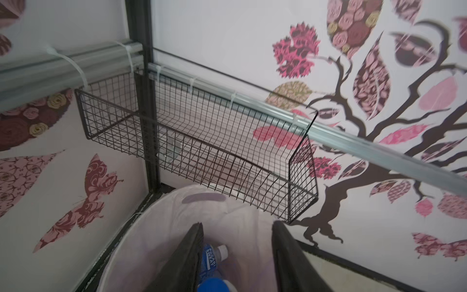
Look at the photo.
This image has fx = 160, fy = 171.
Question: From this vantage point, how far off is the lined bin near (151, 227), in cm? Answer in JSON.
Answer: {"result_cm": 28.0}

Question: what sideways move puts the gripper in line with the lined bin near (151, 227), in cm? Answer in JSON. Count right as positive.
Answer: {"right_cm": -14.3}

